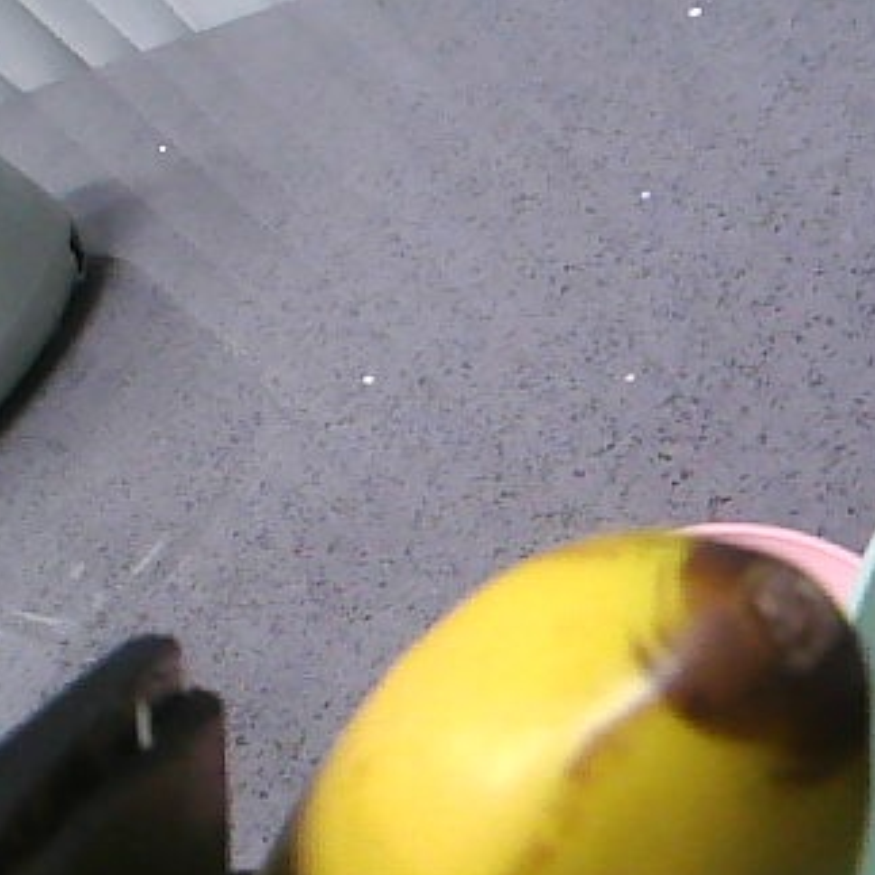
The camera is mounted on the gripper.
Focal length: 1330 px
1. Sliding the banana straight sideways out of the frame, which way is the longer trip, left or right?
Left
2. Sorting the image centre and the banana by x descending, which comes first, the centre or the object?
The object
